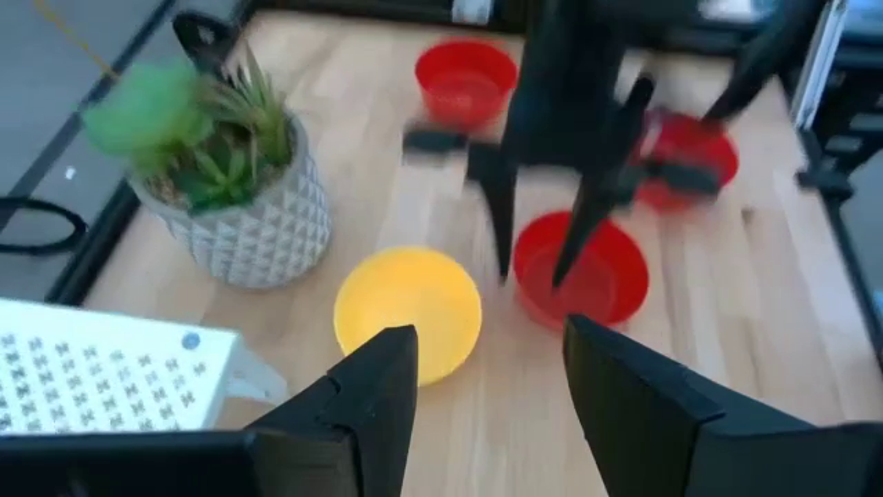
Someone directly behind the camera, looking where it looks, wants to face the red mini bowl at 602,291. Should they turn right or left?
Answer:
right
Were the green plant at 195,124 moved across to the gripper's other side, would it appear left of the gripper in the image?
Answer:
no
